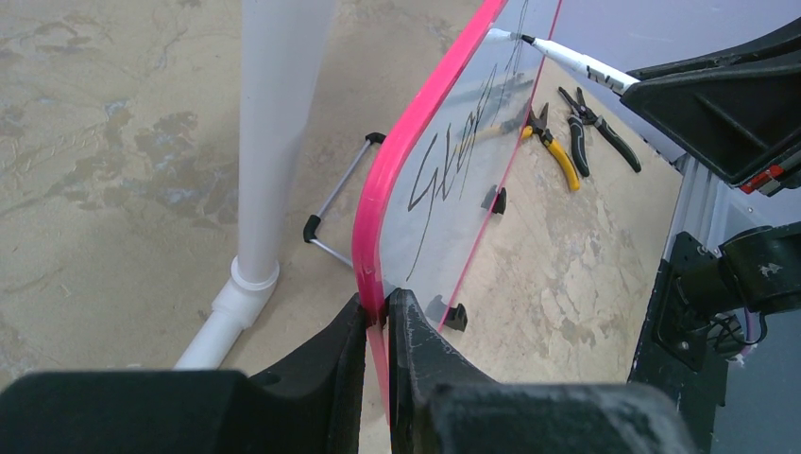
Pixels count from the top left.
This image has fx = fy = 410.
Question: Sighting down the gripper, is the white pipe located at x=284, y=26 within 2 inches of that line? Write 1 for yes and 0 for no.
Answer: 0

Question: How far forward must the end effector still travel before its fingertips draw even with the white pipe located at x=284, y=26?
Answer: approx. 1.8 inches

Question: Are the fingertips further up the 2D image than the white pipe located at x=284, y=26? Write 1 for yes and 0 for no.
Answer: 0

